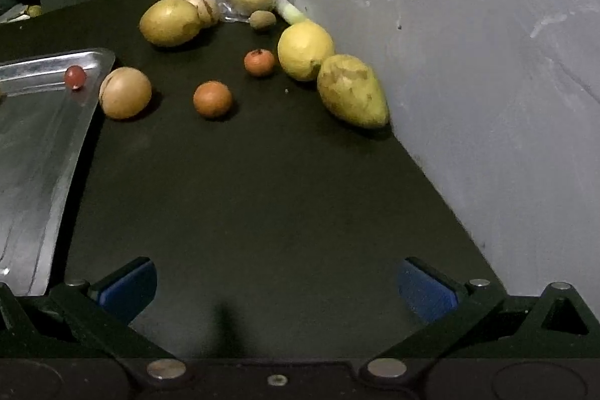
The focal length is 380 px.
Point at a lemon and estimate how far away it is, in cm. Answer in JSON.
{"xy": [304, 50], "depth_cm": 32.3}
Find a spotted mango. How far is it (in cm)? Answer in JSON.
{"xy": [351, 91], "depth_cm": 29.2}
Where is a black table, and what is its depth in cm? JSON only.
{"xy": [273, 186], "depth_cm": 27.6}
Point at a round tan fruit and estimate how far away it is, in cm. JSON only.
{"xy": [125, 92], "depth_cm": 29.5}
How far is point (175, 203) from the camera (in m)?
0.26
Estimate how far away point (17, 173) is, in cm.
26.7
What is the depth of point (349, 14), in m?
0.34
